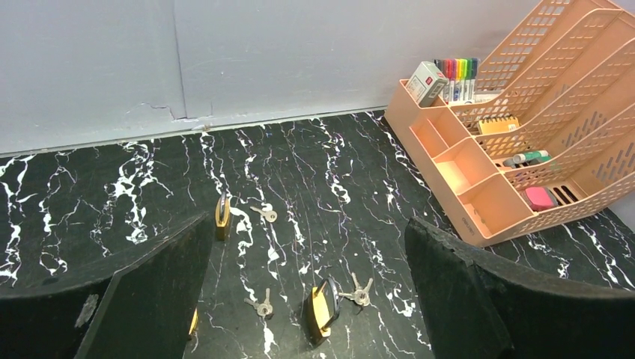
Query: Are my finger tips less than 50cm off from the lock near (x=320, y=319)?
Result: Yes.
Query: Hey, is the key near (x=269, y=215) within 80cm of your fingertips right now?
Result: Yes.
